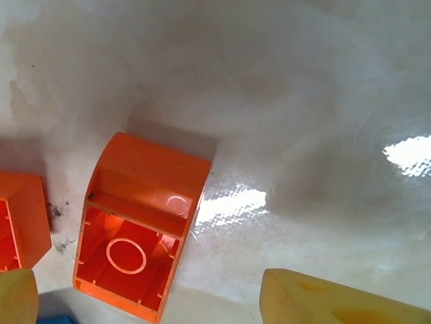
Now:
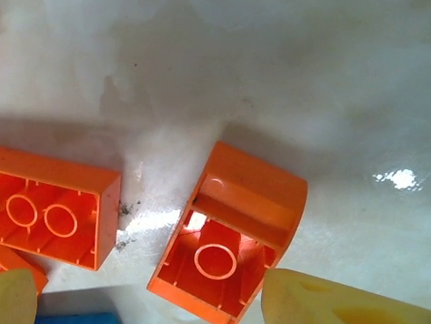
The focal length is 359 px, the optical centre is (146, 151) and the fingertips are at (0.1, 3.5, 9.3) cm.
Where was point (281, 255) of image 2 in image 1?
[183, 243]
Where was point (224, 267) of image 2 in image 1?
[135, 261]
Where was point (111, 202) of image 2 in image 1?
[31, 206]
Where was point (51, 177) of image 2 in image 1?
out of view
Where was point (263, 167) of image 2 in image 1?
[164, 153]
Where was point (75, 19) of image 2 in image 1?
out of view
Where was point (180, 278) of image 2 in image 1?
[100, 275]
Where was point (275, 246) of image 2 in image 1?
[175, 235]
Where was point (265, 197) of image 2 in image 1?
[159, 185]
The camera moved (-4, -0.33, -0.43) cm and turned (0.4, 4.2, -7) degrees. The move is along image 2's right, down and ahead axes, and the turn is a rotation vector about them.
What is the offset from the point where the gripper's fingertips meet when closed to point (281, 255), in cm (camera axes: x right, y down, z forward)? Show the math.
In image 1: (183, 243)
Lens distortion: small
Without the rotation = (183, 243) rotated by (-0.4, -4.2, 7) degrees = (145, 248)
Disparity in x = 145 − 281 = -136 px
Pixels from centre = 145 − 146 = -1 px
Depth = (focal length × move right − pixels from centre × move ahead) ÷ disparity = (359 × (-4) − (-1) × (-0.43)) ÷ (-136) = (-1436 − 0.43) ÷ (-136) = -1436.43 ÷ (-136) = 10.6 cm
Right of the camera = (x − centre x) × depth ÷ focal length = (281 − 146) × 10.6 ÷ 359 = 4.0 cm
Down from the camera = (y − centre y) × depth ÷ focal length = (255 − 151) × 10.6 ÷ 359 = 3.1 cm
Offset = (right, down, depth) − fingertips = (4.0, 3.1, 10.6) − (0.1, 3.5, 9.3) = (3.9, -0.4, 1.3) cm
Would the fingertips close on that exact spot? maybe
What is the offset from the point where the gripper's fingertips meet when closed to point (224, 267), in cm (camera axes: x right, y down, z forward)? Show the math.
In image 1: (135, 261)
Lens distortion: small
Without the rotation = (135, 261) rotated by (-0.4, -4.2, 7) degrees = (95, 261)
Disparity in x = 95 − 224 = -129 px
Pixels from centre = 95 − 146 = -51 px
Depth = (focal length × move right − pixels from centre × move ahead) ÷ disparity = (359 × (-4) − (-51) × (-0.43)) ÷ (-129) = (-1436 − 21.93) ÷ (-129) = -1457.93 ÷ (-129) = 11.3 cm
Right of the camera = (x − centre x) × depth ÷ focal length = (224 − 146) × 11.3 ÷ 359 = 2.5 cm
Down from the camera = (y − centre y) × depth ÷ focal length = (267 − 151) × 11.3 ÷ 359 = 3.7 cm
Offset = (right, down, depth) − fingertips = (2.5, 3.7, 11.3) − (0.1, 3.5, 9.3) = (2.4, 0.2, 2.0) cm
Would the fingertips close on that exact spot? no
